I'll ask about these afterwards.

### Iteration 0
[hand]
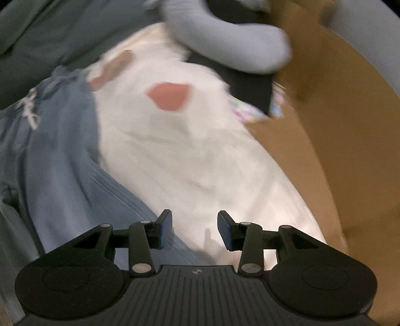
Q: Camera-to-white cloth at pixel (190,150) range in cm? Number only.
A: 28.1

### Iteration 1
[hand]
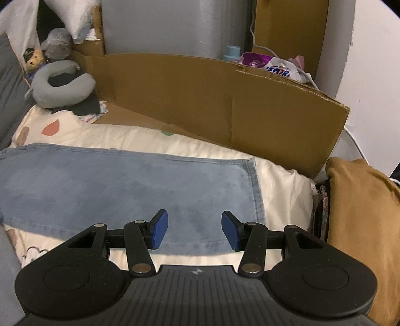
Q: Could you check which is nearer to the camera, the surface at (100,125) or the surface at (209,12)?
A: surface at (209,12)
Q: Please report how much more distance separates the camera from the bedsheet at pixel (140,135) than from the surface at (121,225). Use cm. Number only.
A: 19.4
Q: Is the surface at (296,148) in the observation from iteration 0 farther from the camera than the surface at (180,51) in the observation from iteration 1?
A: No
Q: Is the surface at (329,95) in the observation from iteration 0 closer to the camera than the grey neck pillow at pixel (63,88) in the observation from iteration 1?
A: Yes

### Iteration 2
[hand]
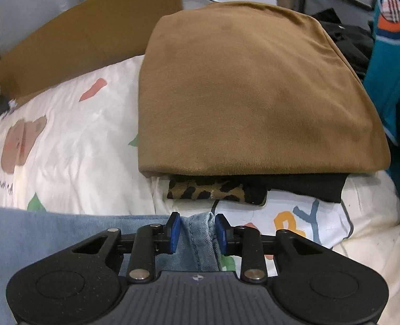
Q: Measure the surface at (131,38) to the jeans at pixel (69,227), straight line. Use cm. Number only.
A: 42.5
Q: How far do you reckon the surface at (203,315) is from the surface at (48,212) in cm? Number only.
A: 25.4
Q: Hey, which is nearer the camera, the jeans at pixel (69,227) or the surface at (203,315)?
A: surface at (203,315)
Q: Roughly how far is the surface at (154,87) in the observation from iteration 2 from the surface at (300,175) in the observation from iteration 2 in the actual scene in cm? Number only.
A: 15.4
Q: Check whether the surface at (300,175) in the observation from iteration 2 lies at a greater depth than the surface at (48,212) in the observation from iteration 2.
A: No
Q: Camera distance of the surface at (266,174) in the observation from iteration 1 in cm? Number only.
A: 38.9
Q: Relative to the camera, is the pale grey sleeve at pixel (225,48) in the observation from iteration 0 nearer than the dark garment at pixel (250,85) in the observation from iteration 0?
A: Yes
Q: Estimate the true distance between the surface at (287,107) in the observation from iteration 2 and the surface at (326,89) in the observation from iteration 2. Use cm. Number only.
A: 6.7
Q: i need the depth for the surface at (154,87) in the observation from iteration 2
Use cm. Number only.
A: 16.6
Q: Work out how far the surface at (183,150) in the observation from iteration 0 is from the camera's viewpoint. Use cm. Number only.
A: 28.1
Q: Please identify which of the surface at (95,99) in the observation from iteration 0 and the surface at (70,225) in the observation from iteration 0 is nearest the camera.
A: surface at (70,225) in the observation from iteration 0
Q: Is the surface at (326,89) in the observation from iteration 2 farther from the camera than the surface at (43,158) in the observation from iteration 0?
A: No
